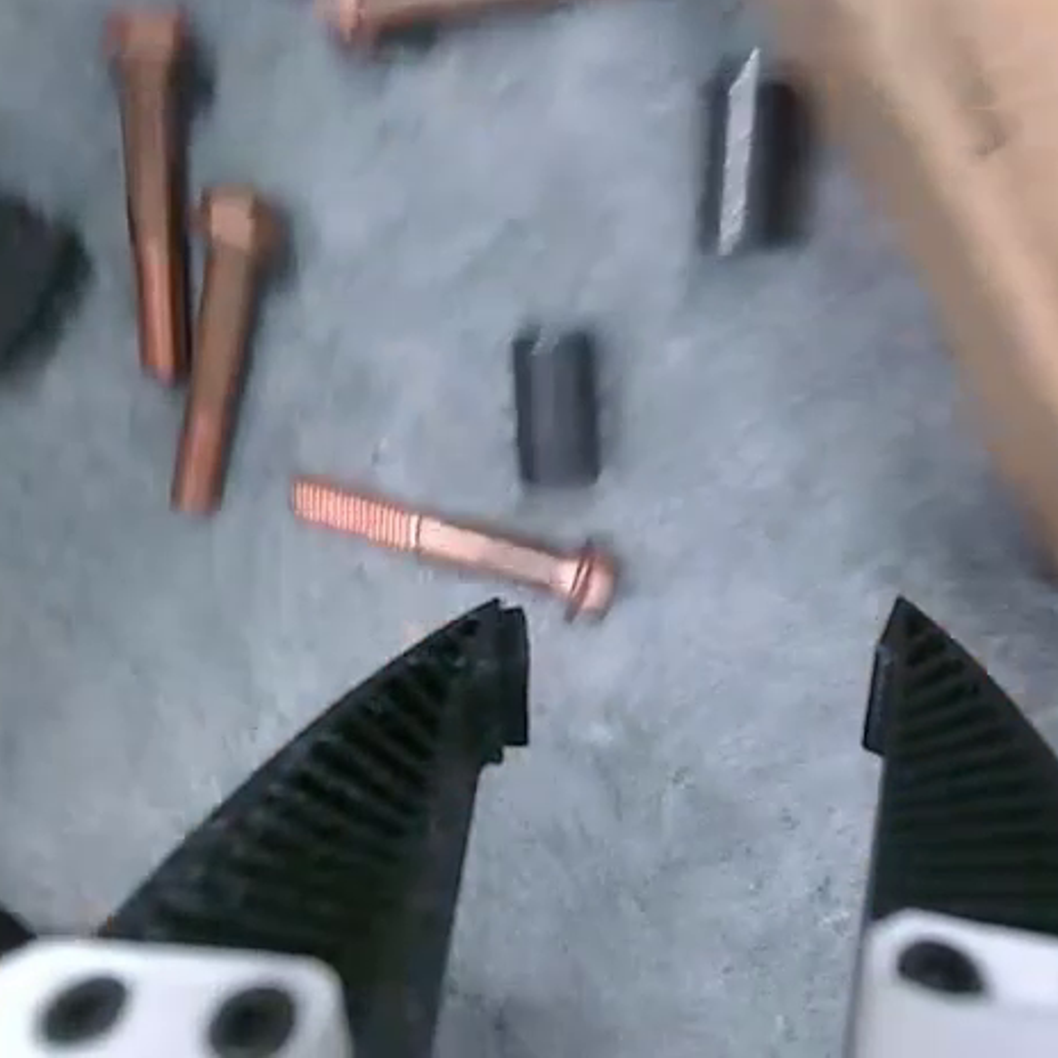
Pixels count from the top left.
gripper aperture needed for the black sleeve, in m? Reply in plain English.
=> From the image, the width of the black sleeve is estimated at 0.018 metres.
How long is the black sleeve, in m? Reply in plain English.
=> The estimate for the length of the black sleeve is 0.034 metres.
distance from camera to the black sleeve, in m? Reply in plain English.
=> Measured from the camera, the black sleeve is 0.223 metres away.
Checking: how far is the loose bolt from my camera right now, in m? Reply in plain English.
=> The loose bolt appears at a camera distance of 0.234 metres.
